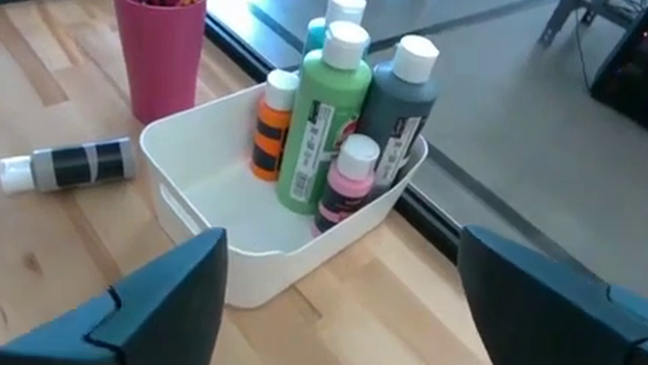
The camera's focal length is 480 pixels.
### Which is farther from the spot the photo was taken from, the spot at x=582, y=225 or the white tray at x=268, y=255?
The spot at x=582, y=225.

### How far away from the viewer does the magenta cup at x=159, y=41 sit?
387 millimetres.

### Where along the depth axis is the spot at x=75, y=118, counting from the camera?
440 millimetres.

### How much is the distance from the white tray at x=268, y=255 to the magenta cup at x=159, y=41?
213 millimetres.

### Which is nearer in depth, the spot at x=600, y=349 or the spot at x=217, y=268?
The spot at x=600, y=349.

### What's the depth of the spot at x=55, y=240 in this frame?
350 millimetres.

